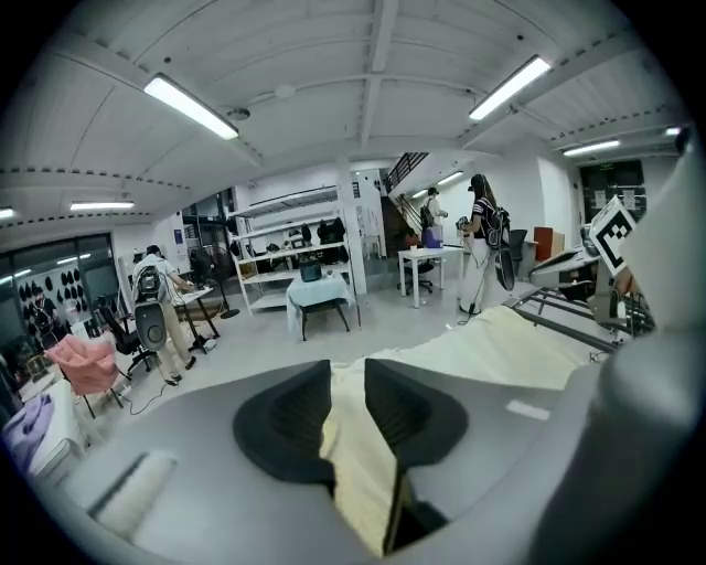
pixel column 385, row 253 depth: 16.5 ft.
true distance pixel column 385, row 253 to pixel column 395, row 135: 10.5 ft.
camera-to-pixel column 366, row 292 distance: 10.3 ft.
